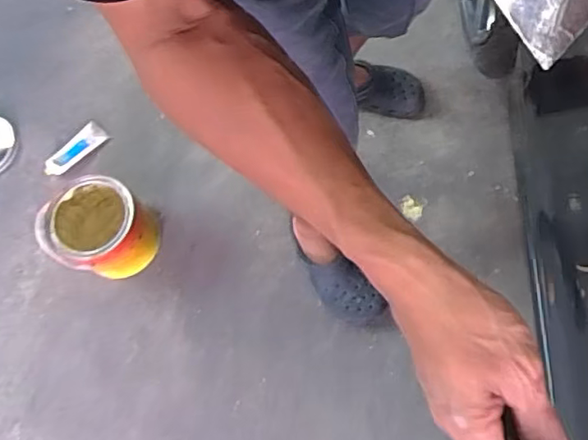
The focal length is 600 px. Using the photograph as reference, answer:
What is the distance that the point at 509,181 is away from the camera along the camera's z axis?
1204mm

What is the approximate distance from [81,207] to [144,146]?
19.0 cm

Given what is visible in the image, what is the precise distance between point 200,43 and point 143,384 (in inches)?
36.42

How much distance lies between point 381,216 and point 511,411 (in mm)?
131

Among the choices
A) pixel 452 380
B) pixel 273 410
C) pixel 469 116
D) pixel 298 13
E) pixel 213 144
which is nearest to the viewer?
pixel 452 380

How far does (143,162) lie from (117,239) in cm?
23.9

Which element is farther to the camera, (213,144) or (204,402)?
(204,402)

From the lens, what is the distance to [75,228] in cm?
120.2

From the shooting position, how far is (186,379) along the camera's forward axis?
116.3 cm

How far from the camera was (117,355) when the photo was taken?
1.198m

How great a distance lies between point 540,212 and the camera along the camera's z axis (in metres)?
0.796

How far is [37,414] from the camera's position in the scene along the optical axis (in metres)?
1.166

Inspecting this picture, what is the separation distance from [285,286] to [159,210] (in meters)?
0.309

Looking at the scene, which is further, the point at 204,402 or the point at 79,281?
the point at 79,281

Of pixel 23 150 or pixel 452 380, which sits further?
pixel 23 150

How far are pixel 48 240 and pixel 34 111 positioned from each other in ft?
1.444

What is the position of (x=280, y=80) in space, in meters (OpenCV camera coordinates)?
(-0.008, -0.088, 0.369)

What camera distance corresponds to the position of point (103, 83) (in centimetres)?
140.9

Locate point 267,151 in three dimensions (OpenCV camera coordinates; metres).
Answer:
(-0.015, -0.042, 0.361)

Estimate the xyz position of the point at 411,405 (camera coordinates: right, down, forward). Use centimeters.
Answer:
(21.5, 33.2, 110.8)

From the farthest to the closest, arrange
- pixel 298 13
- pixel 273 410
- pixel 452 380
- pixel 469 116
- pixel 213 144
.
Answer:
pixel 469 116, pixel 273 410, pixel 298 13, pixel 213 144, pixel 452 380

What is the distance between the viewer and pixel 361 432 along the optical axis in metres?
1.096

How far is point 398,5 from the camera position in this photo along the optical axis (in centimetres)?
82.1
